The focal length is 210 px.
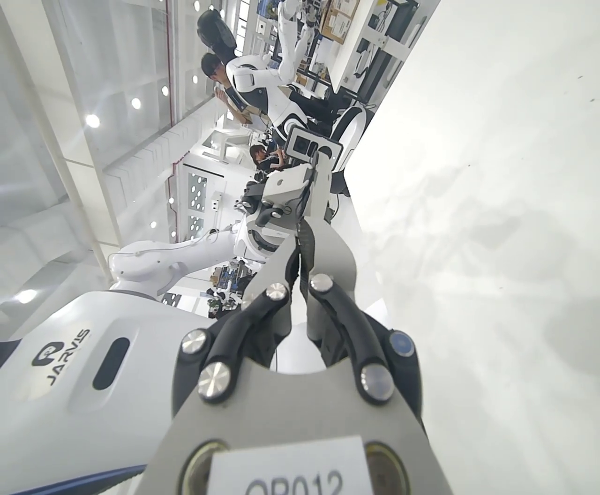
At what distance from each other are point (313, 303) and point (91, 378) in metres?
0.410

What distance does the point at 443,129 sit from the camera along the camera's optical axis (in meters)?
0.286

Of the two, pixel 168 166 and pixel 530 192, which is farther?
pixel 168 166

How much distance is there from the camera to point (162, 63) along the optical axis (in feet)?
12.357

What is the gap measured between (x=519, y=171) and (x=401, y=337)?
8.59 inches

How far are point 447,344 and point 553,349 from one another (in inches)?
3.32

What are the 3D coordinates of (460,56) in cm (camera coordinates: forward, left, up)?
(28.6, -19.8, 24.0)

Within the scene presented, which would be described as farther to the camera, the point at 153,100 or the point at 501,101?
the point at 153,100

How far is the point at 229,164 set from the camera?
4.800 m

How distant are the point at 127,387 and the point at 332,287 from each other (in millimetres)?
413

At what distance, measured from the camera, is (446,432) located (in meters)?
0.197

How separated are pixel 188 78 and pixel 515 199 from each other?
5.957 metres

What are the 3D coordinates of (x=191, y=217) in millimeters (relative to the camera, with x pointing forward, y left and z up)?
(5115, 3042, 345)

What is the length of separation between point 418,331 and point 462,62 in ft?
1.166

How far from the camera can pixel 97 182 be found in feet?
9.918

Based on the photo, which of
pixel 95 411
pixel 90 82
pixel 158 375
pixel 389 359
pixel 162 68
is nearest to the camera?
pixel 389 359

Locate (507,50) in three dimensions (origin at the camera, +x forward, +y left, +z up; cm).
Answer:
(22.3, -20.6, 19.4)

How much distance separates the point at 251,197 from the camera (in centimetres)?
18.7

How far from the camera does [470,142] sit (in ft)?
0.801

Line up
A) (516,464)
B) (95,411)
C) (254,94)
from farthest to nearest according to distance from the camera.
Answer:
(254,94) > (95,411) > (516,464)

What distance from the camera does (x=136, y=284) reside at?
44.4cm

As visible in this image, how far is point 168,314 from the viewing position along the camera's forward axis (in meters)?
0.395

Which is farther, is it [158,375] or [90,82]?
[90,82]
